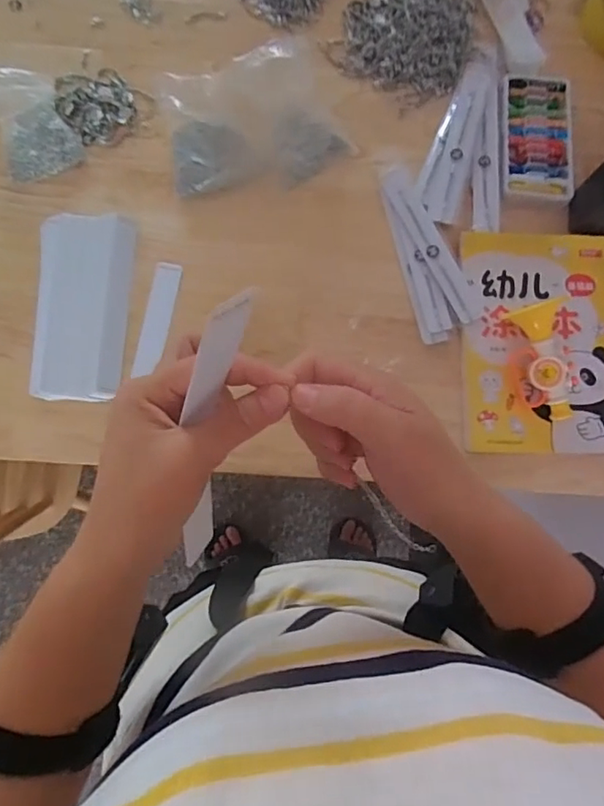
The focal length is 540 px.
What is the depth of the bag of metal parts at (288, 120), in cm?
62.7
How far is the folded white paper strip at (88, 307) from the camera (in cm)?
59.2
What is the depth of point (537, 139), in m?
0.66
